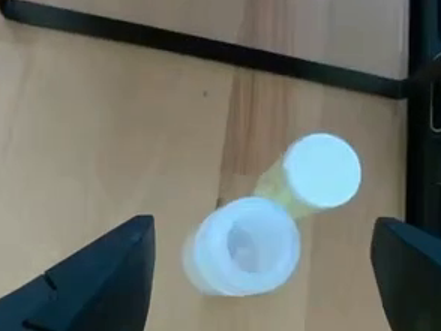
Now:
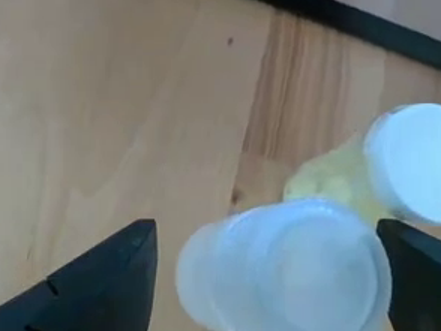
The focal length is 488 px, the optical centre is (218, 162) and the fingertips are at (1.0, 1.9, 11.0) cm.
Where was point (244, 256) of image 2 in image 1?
[210, 237]
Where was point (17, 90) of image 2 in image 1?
[64, 148]
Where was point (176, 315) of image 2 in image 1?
[183, 289]
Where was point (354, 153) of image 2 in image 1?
[279, 168]
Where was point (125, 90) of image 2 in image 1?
[135, 139]
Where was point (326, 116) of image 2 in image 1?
[279, 138]
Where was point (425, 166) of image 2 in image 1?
[318, 173]
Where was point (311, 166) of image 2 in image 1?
[264, 177]
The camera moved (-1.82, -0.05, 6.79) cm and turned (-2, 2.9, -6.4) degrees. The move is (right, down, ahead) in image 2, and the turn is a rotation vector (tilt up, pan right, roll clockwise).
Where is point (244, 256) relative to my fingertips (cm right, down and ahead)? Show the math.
Match in image 1: (210, 237)
Lens distortion: small
Without the rotation = (210, 237) rotated by (2, -2.9, 6.4) degrees = (178, 217)
Disparity in x = 178 − 244 = -66 px
Pixels from centre = 178 − 218 = -40 px
Depth = (focal length × move right − pixels from centre × move ahead) / disparity = (488 × (-1.82) − (-40) × 6.79) / (-66) = (-888.16 − (-271.6)) / (-66) = -616.56 / (-66) = 9.3 cm
Right of the camera = (x − centre x) × depth / focal length = (244 − 218) × 9.3 / 488 = 0.5 cm
Down from the camera = (y − centre y) × depth / focal length = (256 − 162) × 9.3 / 488 = 1.8 cm
From the fingertips = (right, down, depth) − fingertips = (0.5, 1.8, 9.3) − (1.0, 1.9, 11.0) = (-0.5, -0.1, -1.7) cm
Between the fingers? yes
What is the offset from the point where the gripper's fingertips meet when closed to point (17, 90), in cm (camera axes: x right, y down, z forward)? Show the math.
Match in image 1: (64, 148)
Lens distortion: small
Without the rotation = (64, 148) rotated by (2, -2.9, 6.4) degrees = (40, 112)
Disparity in x = 40 − 17 = 23 px
Pixels from centre = 40 − 218 = -178 px
Depth = (focal length × move right − pixels from centre × move ahead) / disparity = (488 × (-1.82) − (-178) × 6.79) / 23 = (-888.16 − (-1208.62)) / 23 = 320.46 / 23 = 13.9 cm
Right of the camera = (x − centre x) × depth / focal length = (17 − 218) × 13.9 / 488 = -5.7 cm
Down from the camera = (y − centre y) × depth / focal length = (90 − 162) × 13.9 / 488 = -2.1 cm
From the fingertips = (right, down, depth) − fingertips = (-5.7, -2.1, 13.9) − (1.0, 1.9, 11.0) = (-6.7, -4.0, 2.9) cm
Between the fingers? no
